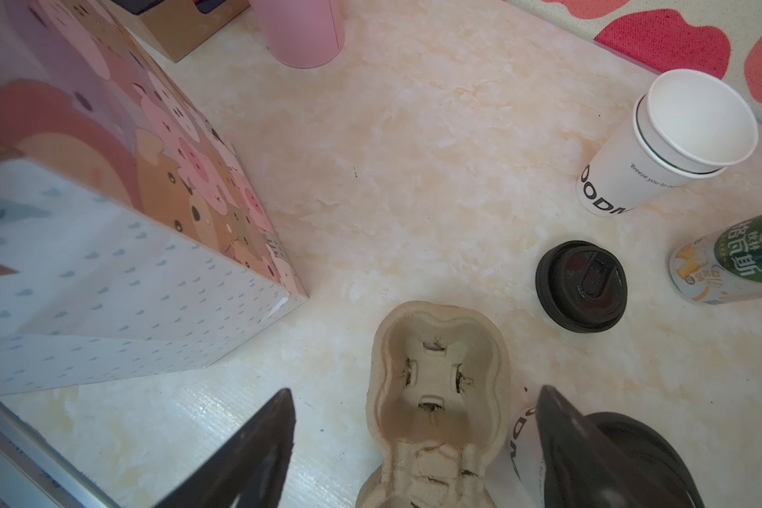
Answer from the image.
Question: Which of the two gets the larger horizontal pixel coordinate, the brown pulp cup carrier or the black lid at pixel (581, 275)?
Answer: The black lid.

Question: Would a leftward swipe starting at the black lid, as seen by the camera, head toward the brown pulp cup carrier?
Answer: Yes.

